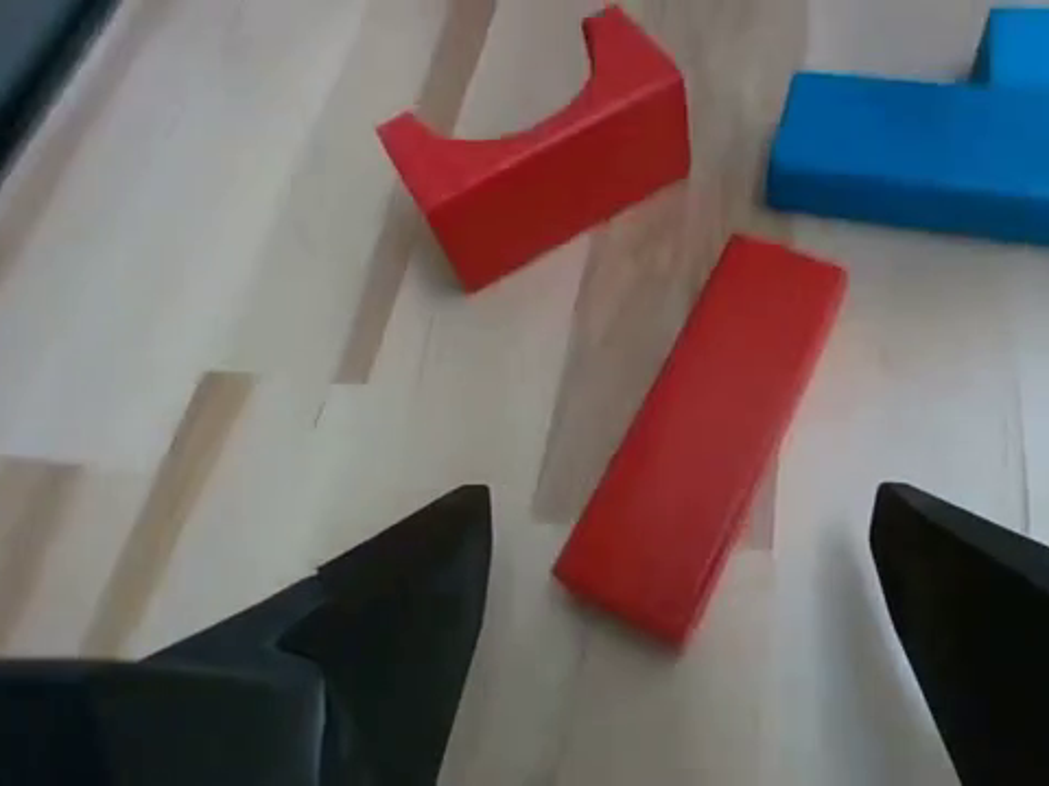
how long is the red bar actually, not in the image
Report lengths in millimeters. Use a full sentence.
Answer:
The overall length of the red bar works out to 76 mm.
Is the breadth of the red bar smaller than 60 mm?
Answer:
yes
